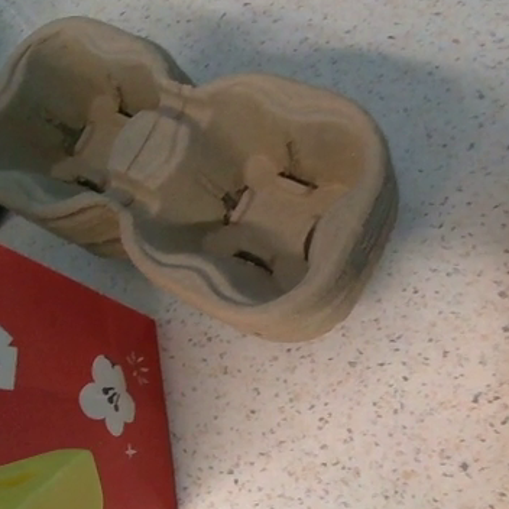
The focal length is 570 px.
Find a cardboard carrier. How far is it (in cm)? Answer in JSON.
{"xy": [191, 182], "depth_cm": 25.5}
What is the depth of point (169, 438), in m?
0.303
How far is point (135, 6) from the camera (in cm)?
41.8
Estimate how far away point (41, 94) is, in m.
0.295
